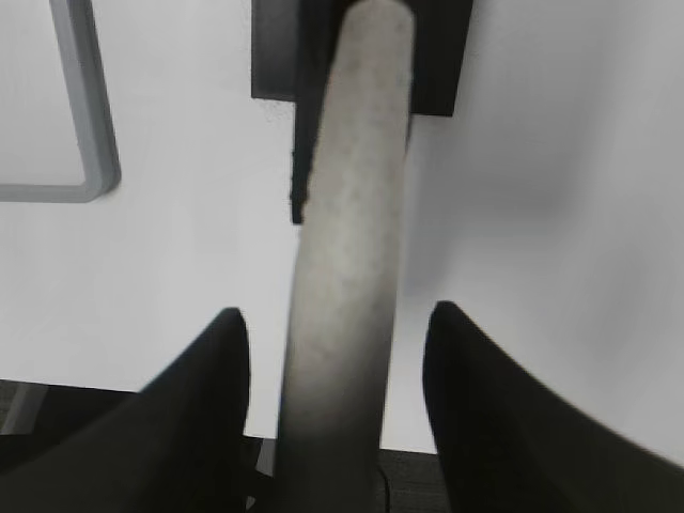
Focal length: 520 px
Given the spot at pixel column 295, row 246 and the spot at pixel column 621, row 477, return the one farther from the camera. The spot at pixel column 295, row 246.
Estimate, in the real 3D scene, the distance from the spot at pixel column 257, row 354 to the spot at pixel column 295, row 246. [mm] 64 mm.
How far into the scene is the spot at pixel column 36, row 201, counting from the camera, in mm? 217 mm.
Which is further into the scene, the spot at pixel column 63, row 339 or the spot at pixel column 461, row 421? The spot at pixel column 63, row 339.
